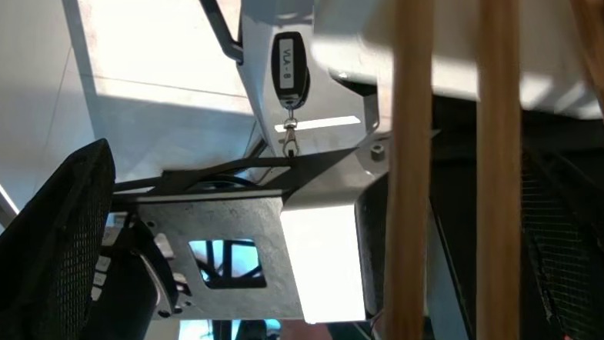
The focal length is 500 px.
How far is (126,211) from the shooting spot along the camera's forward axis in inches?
14.82

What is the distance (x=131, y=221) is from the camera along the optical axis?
0.375m

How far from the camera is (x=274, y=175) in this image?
0.361m

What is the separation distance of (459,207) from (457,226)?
0.051ft

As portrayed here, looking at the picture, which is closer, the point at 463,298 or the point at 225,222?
the point at 463,298

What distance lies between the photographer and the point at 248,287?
1.314 ft

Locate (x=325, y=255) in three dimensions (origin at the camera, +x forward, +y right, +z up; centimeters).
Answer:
(35.8, 1.6, -6.1)

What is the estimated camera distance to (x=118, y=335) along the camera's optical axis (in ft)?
1.126

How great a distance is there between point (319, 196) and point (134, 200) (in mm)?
141

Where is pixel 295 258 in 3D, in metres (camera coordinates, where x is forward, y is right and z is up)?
(0.364, -0.005, -0.065)

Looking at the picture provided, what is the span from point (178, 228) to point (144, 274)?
0.047m

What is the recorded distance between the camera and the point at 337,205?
331 mm

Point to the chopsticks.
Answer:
[498,208]

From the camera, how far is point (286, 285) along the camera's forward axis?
0.391 m

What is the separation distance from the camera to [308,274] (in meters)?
0.374

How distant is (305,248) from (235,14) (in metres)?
0.396

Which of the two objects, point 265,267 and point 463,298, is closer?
point 463,298
